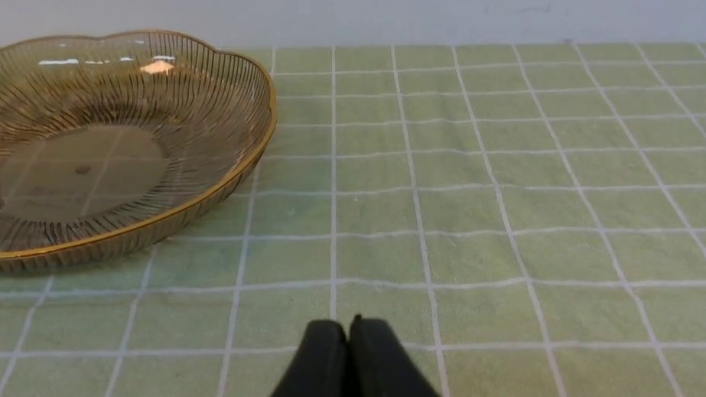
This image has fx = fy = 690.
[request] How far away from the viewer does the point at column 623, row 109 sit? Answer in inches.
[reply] 18.8
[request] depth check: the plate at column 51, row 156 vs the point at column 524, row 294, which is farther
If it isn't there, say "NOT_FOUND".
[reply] plate at column 51, row 156
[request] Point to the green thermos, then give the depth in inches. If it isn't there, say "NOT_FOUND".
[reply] NOT_FOUND
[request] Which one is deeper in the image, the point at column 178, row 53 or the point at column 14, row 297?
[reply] point at column 178, row 53
